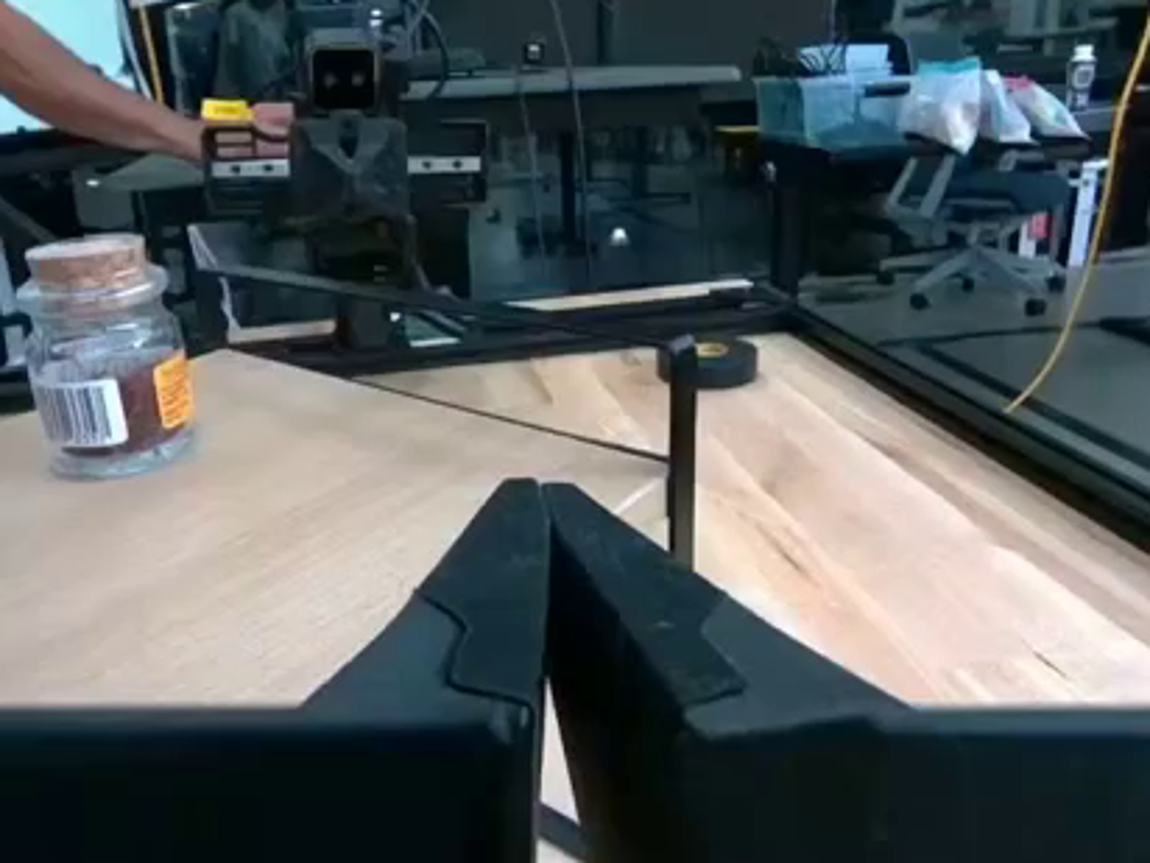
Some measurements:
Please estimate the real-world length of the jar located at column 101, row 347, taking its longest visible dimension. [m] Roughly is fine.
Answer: 0.15 m
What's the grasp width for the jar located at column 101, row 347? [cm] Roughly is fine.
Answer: 9 cm
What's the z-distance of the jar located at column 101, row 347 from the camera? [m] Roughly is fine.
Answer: 0.53 m
